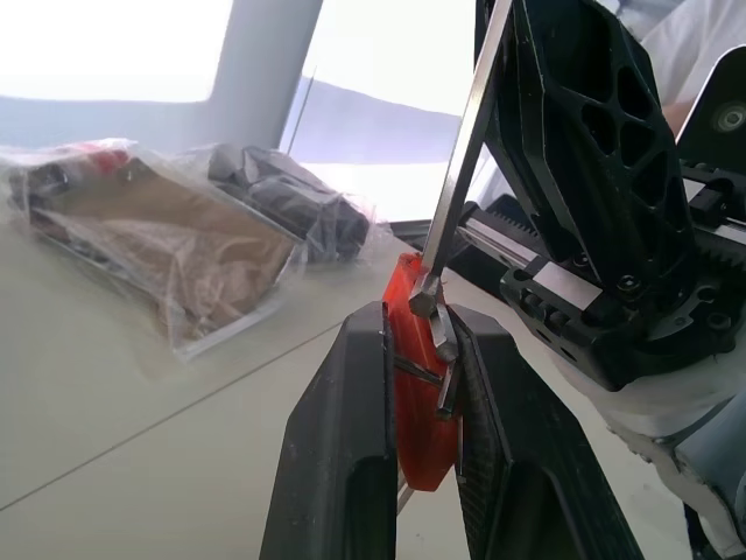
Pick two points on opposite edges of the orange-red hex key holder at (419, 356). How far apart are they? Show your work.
Real size ≈ 4.6 cm
Edge pixels: (409, 254), (433, 490)
Size in the image = √((433 - 409)² + (490 - 254)²) = 237 px
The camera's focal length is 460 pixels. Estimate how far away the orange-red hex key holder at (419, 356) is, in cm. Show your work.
Distance = focal length × real size / size in the image = 460 × 4.6 / 237 = 8.9 cm
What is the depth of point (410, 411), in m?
0.085
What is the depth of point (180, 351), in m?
0.332
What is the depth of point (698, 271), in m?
0.109
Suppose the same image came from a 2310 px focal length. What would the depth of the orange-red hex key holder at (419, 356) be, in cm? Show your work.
Distance = focal length × real size / size in the image = 2310 × 4.6 / 237 = 44.8 cm
